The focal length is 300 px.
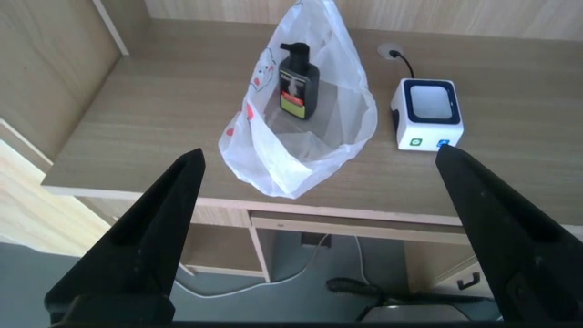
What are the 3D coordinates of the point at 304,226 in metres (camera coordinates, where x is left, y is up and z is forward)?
(-0.030, -0.101, 0.560)

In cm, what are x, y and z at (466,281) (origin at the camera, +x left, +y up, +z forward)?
(-46.4, -28.4, 78.9)

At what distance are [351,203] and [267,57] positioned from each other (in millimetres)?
249

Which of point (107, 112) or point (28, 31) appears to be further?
point (107, 112)

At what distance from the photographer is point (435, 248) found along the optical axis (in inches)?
35.17

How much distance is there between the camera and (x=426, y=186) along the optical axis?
0.472 metres

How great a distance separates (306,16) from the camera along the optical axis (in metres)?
0.504

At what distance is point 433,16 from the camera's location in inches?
26.07

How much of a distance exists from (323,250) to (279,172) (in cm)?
78.1

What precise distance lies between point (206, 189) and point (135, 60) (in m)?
0.368

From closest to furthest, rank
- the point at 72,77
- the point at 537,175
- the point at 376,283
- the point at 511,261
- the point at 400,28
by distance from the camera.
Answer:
the point at 511,261 < the point at 537,175 < the point at 72,77 < the point at 400,28 < the point at 376,283

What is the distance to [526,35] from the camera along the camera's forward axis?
68.4 centimetres

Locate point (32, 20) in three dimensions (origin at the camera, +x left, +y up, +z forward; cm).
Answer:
(38.4, 22.8, 46.1)

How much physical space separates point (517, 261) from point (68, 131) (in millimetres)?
660

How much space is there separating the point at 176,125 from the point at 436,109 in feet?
1.437

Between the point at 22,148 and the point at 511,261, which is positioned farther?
the point at 22,148

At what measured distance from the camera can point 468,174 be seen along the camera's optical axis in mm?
107

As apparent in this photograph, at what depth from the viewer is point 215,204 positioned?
46.7 cm

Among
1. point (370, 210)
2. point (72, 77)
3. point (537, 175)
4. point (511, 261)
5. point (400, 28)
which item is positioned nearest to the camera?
point (511, 261)

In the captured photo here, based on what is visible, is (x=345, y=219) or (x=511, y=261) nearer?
(x=511, y=261)

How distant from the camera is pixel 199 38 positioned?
2.242 ft

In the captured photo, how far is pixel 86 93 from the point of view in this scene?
1.890 feet

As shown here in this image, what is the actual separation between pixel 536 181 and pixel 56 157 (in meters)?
0.797
